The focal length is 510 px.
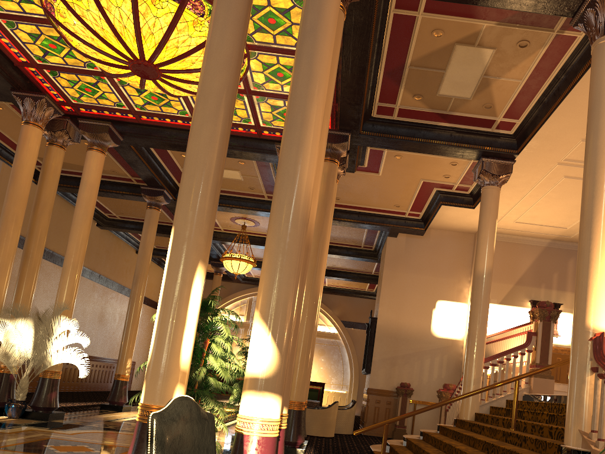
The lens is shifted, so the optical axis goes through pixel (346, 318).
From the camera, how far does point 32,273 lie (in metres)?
10.0

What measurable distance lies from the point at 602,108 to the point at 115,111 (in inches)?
352

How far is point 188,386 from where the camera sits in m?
5.05

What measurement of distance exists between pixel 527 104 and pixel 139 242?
1713cm

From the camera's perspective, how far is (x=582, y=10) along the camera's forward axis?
5.91 m

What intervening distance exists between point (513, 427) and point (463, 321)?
8.28m

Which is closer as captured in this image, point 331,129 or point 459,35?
point 459,35

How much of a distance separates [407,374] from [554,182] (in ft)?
21.2

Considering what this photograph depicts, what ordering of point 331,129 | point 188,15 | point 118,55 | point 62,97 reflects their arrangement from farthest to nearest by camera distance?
point 62,97 → point 331,129 → point 118,55 → point 188,15

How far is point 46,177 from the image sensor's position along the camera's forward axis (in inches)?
402

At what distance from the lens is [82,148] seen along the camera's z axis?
12.4 metres

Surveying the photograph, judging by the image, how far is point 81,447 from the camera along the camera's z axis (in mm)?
7132

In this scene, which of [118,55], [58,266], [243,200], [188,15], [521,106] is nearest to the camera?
[188,15]

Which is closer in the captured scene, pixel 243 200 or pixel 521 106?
pixel 521 106

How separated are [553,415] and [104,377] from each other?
61.1ft

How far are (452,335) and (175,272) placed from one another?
11.8 m

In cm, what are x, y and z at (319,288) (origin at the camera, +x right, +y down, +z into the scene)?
(-43, -54, 927)

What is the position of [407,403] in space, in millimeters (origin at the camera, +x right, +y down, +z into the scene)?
(1865, 2389, 14467)

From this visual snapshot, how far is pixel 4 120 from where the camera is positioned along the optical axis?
1141 cm

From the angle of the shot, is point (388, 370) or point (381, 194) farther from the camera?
point (388, 370)

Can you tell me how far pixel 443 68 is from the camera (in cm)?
784

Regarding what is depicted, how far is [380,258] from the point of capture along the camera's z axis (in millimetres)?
18144

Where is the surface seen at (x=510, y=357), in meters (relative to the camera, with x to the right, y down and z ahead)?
(3.13, 0.72, 9.58)
